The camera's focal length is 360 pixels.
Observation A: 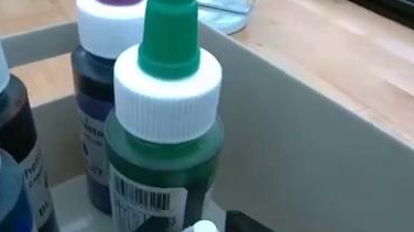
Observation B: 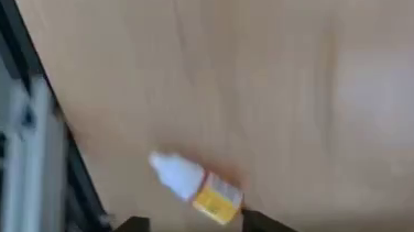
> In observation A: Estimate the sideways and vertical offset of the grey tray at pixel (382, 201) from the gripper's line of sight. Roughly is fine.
right: 6 centimeters, then up: 0 centimeters
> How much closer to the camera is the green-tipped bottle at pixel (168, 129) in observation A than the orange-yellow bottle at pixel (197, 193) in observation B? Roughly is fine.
10 centimeters
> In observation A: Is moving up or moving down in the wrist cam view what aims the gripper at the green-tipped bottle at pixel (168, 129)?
up
